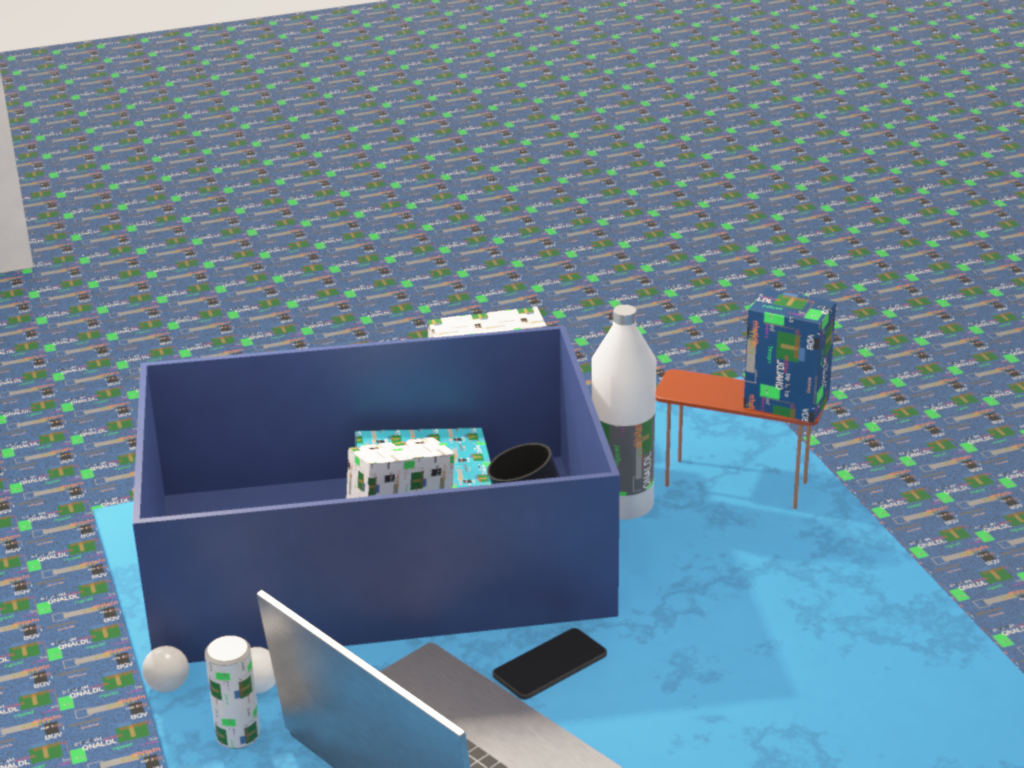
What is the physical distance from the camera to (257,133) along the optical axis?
5886 mm

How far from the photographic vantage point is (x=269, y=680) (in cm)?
226.5

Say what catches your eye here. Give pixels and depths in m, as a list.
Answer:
- ball [165,669]: 2.262 m
- phone [549,663]: 2.315 m

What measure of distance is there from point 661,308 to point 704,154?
1025mm

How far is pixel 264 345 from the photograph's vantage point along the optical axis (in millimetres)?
4671

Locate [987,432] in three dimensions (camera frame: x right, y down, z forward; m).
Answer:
(1.094, 0.112, 4.241)

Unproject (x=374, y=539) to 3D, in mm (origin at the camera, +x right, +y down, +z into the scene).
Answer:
(-171, 193, 2291)

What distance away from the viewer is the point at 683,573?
2.49m

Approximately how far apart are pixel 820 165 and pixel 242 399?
3.31 meters

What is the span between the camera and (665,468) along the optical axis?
2658mm

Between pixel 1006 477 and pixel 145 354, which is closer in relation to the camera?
pixel 1006 477

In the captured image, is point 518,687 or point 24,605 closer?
point 518,687

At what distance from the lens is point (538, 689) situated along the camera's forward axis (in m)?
2.27

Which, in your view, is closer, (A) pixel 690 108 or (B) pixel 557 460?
(B) pixel 557 460

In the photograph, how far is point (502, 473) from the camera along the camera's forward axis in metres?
2.46

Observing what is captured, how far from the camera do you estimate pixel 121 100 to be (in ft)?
20.21

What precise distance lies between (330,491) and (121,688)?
3.459 ft

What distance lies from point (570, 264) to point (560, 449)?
233.8cm
